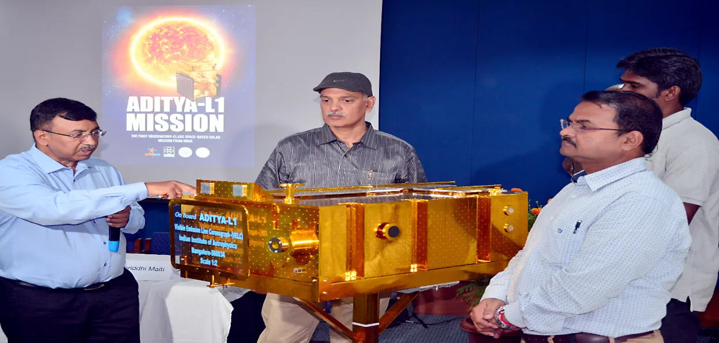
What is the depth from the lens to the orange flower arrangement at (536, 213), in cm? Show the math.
Edge pixels: (551, 198), (529, 230)
Physical span across the line of sight: about 28.9 cm
Apparent span = sqrt((551 - 529)^2 + (230 - 198)^2) = 39 px
Focal length: about 620 px
Depth = focal length * physical span / apparent span = 620 * 28.9 / 39 = 459.4 cm
